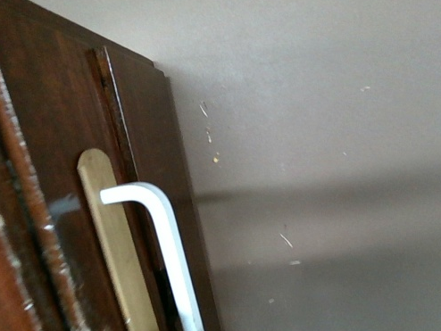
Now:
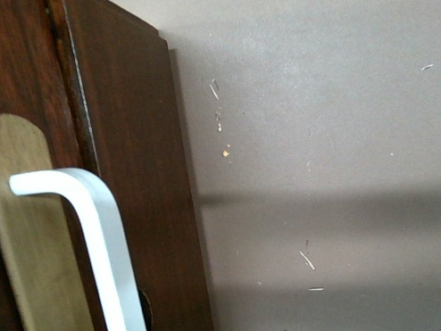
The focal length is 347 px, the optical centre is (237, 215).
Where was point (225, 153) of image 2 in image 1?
[215, 160]
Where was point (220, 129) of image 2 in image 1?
[210, 141]
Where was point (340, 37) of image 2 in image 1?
[300, 67]
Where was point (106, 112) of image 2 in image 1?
[138, 138]
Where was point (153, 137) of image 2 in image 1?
[164, 152]
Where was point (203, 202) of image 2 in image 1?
[198, 200]
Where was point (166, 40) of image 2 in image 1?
[162, 71]
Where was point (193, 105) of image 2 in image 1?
[186, 122]
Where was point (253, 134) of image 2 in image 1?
[238, 143]
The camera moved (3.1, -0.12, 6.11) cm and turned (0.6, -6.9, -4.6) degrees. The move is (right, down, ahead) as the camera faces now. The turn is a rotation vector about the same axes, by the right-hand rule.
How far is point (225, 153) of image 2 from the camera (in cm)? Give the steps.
Match in image 1: (215, 160)
Lens distortion: small
Corrected for the turn = (215, 160) rotated by (-0.6, 6.9, 4.6) degrees = (261, 164)
Shift in x = 261 - 225 = 36 px
Pixels from centre = 261 - 237 = 24 px
Depth = (focal length · move right - pixels from centre · move ahead) / shift = (347 · 3.1 - 24 · 6.11) / 36 = (1075.7 - 146.64) / 36 = 929.06 / 36 = 25.8 cm
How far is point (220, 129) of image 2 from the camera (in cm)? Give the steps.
Match in image 1: (210, 141)
Lens distortion: small
Corrected for the turn = (210, 141) rotated by (-0.6, 6.9, 4.6) degrees = (258, 145)
Shift in x = 258 - 220 = 38 px
Pixels from centre = 258 - 237 = 21 px
Depth = (focal length · move right - pixels from centre · move ahead) / shift = (347 · 3.1 - 21 · 6.11) / 38 = (1075.7 - 128.31) / 38 = 947.39 / 38 = 24.9 cm
